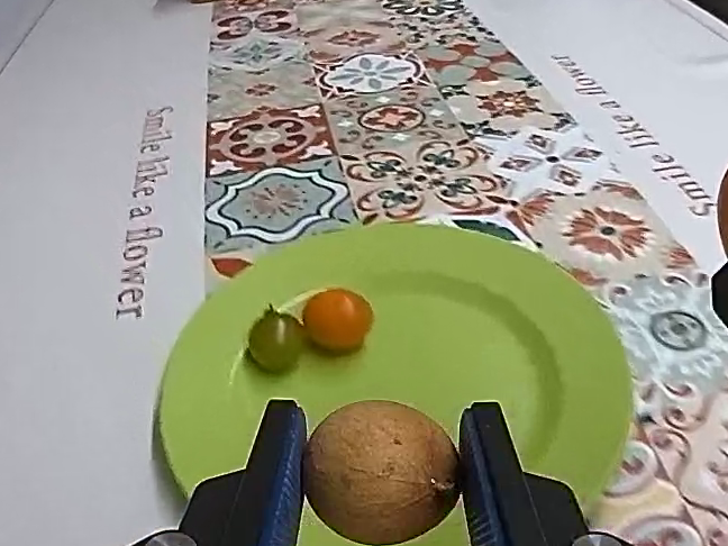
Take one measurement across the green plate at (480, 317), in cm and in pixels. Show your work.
True span ≈ 22.0 cm
Opposite edges: (171, 353), (627, 371)
Apparent span = √((627 − 171)² + (371 − 353)²) = 456 px
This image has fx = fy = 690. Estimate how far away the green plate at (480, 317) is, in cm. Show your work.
Depth = focal length × true span ÷ apparent span = 690 × 22.0 ÷ 456 = 33.3 cm
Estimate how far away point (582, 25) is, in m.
0.708
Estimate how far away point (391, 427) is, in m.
0.116
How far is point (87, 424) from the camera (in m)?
0.321
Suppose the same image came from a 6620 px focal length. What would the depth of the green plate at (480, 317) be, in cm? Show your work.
Depth = focal length × true span ÷ apparent span = 6620 × 22.0 ÷ 456 = 319.4 cm
